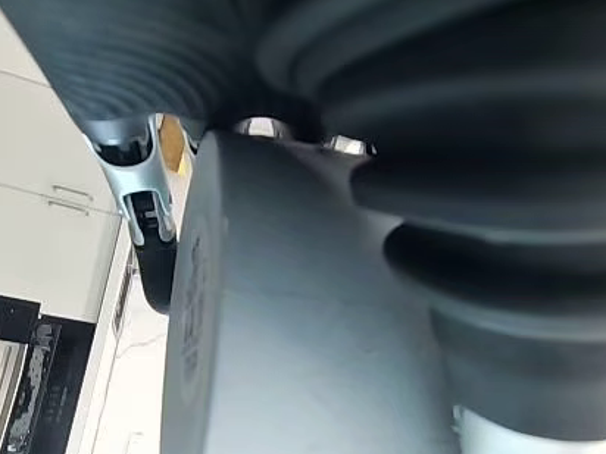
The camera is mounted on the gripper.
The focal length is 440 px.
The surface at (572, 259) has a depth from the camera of 5.3 cm.
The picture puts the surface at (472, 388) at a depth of 6.3 cm.
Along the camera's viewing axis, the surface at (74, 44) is 7.7 cm out.
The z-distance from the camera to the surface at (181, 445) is 7.3 cm.
